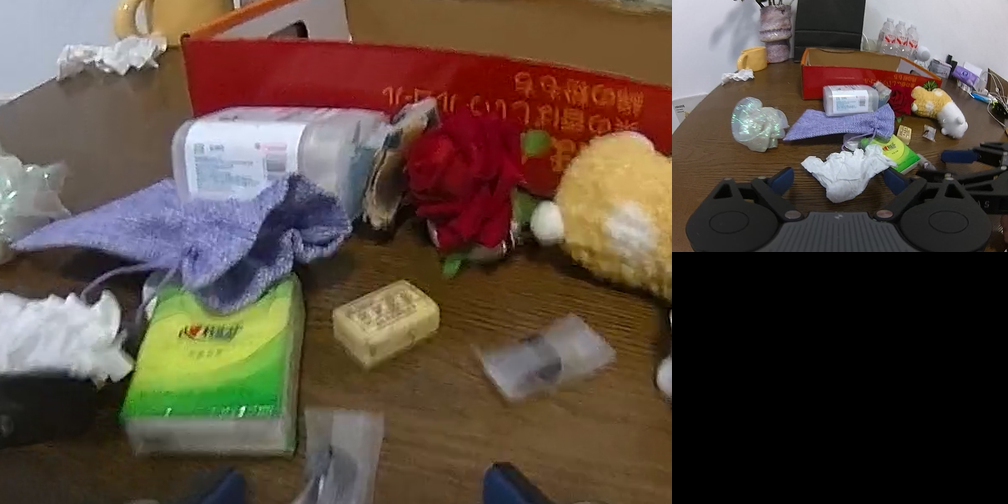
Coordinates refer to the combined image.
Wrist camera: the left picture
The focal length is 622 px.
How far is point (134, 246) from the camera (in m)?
0.21
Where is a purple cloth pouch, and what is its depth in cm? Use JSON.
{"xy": [214, 229], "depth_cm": 20.0}
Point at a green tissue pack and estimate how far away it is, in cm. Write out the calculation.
Location: (219, 376)
Edges: (135, 362), (299, 366)
Size in the image = √((299 - 135)² + (366 - 362)²) = 164 px
True size ≈ 5.2 cm
Depth = focal length × true size / size in the image = 622 × 5.2 / 164 = 19.7 cm
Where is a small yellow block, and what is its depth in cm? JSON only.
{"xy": [388, 322], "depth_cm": 21.4}
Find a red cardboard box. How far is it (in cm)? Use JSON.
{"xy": [447, 87], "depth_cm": 27.6}
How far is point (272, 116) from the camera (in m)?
0.27
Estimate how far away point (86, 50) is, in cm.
52.6
